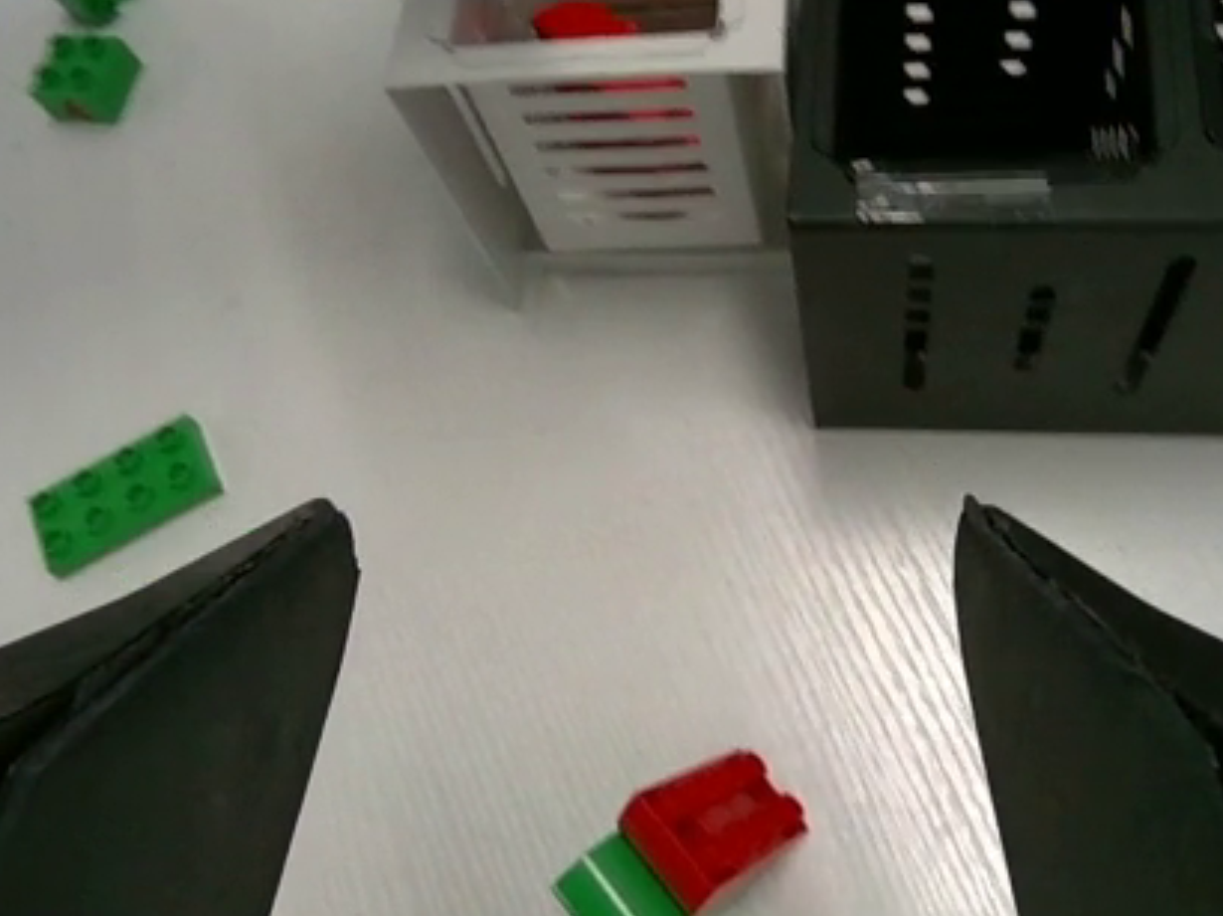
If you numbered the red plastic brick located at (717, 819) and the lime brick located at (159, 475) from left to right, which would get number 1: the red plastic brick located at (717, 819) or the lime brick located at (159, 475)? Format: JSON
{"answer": "the lime brick"}
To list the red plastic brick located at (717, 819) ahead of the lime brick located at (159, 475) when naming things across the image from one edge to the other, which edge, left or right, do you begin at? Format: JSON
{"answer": "right"}
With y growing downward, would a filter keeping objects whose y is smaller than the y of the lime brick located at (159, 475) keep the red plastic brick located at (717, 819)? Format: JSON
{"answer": "no"}
